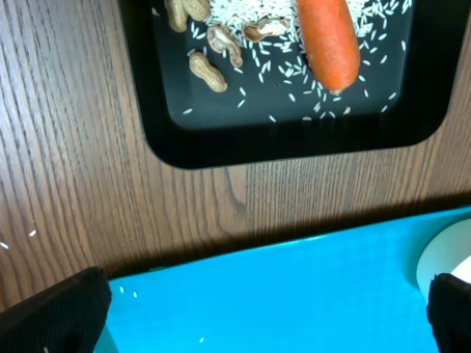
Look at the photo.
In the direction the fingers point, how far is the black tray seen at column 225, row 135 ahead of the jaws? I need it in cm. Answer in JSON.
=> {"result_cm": 14.4}
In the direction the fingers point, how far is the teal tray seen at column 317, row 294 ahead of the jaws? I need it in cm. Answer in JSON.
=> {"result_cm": 16.6}
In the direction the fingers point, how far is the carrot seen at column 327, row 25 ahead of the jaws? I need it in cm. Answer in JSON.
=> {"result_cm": 13.2}
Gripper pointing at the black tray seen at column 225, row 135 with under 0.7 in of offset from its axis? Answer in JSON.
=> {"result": false}
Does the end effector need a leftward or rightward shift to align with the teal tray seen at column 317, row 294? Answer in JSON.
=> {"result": "right"}
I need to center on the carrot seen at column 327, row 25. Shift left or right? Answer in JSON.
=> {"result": "right"}
